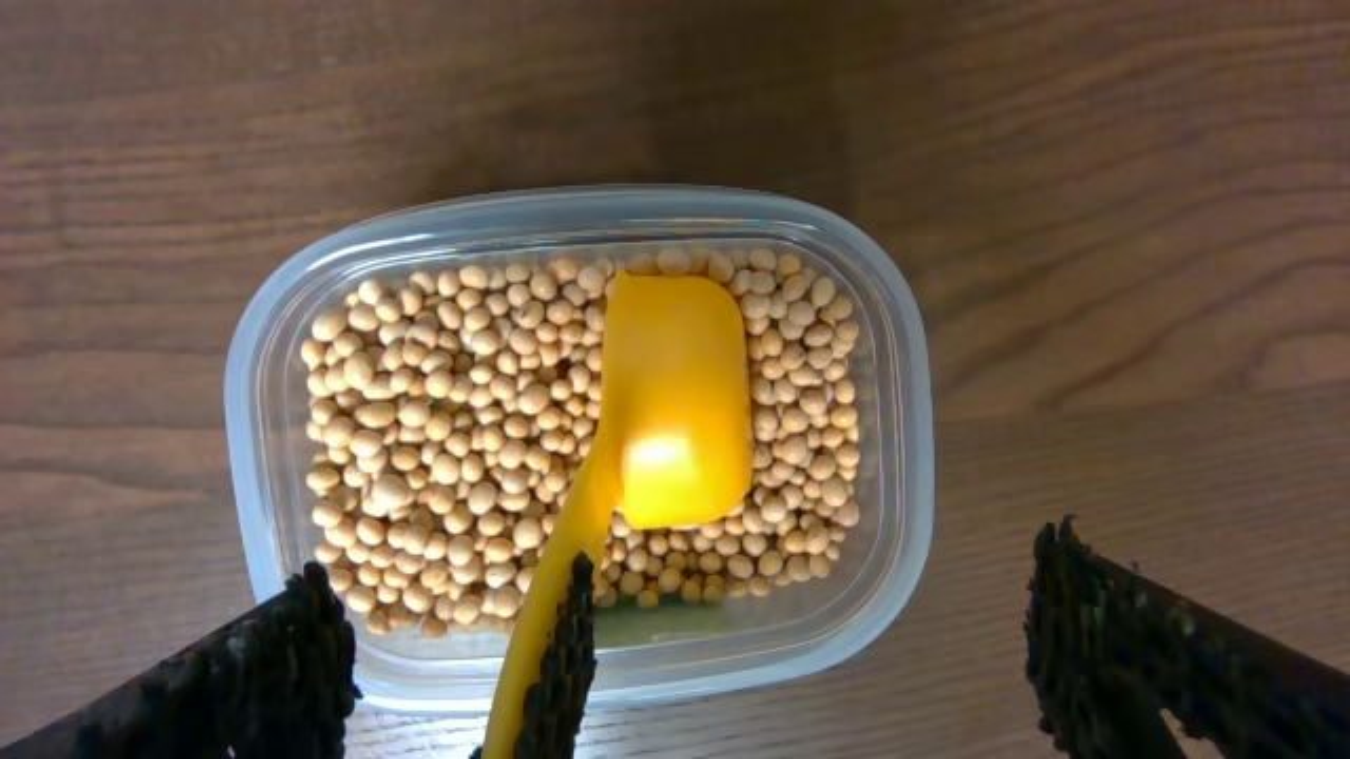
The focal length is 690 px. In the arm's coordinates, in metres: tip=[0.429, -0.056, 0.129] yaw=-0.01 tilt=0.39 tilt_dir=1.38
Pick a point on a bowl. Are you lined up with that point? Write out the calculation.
Bowl: pixel (682, 652)
Spot straight below the gripper: (649, 514)
Offset right in the image ≈ 0.008 m
Offset up in the image ≈ -0.037 m
Image right, in the arm's axes = (cos(yaw), sin(yaw)) = (cos(-0.01), sin(-0.01)) = (1.000, -0.010)
Image up, in the arm's axes = (-sin(yaw), cos(yaw)) = (0.010, 1.000)
Move = offset right × image right + offset up × image up = 0.008 × (1.000, -0.010) + (-0.037) × (0.010, 1.000) = (0.008, -0.037) m
New position = tip + move = (0.429, -0.056) + (0.008, -0.037) = (0.437, -0.093) m
Distance to move = √(0.008² + (-0.037)²) = 0.038 m
Lined up (within 0.02 m)? 0.038 ≥ 0.02, so no
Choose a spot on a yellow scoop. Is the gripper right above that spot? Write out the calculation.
Yellow scoop: pixel (667, 460)
Spot straight below the gripper: (649, 514)
Offset right in the image ≈ 0.004 m
Offset up in the image ≈ 0.013 m
Image right, in the arm's axes = (cos(yaw), sin(yaw)) = (cos(-0.01), sin(-0.01)) = (1.000, -0.010)
Image up, in the arm's axes = (-sin(yaw), cos(yaw)) = (0.010, 1.000)
Move = offset right × image right + offset up × image up = 0.004 × (1.000, -0.010) + 0.013 × (0.010, 1.000) = (0.004, 0.013) m
New position = tip + move = (0.429, -0.056) + (0.004, 0.013) = (0.433, -0.043) m
Distance to move = √(0.004² + 0.013²) = 0.014 m
Lined up (within 0.02 m)? 0.014 < 0.02, so yes
